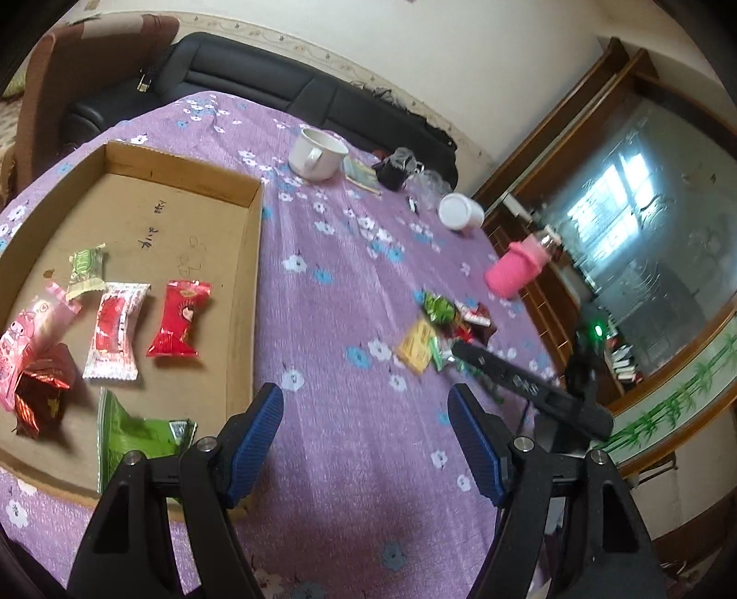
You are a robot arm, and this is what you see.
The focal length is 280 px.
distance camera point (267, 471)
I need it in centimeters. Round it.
15 cm.
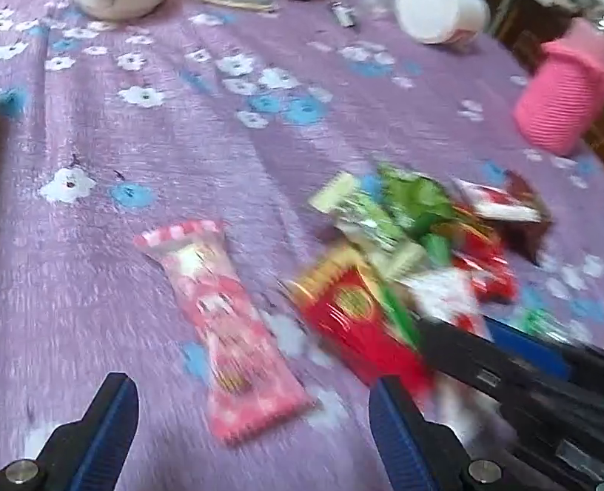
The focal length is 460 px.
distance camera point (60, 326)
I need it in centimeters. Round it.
15 cm.
